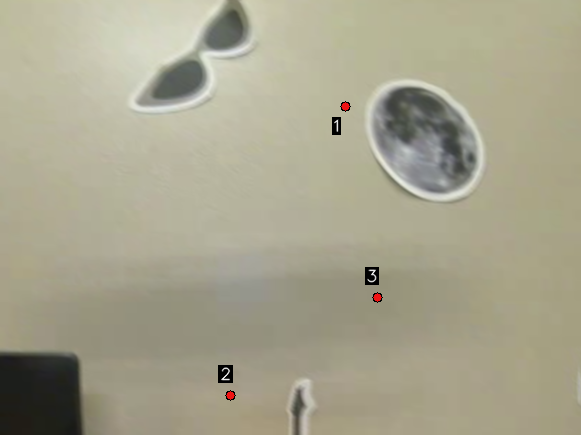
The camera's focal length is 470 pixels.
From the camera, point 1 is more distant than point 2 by 3.3 centimetres.
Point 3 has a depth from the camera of 15.9 centimetres.
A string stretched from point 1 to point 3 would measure 7.9 centimetres.
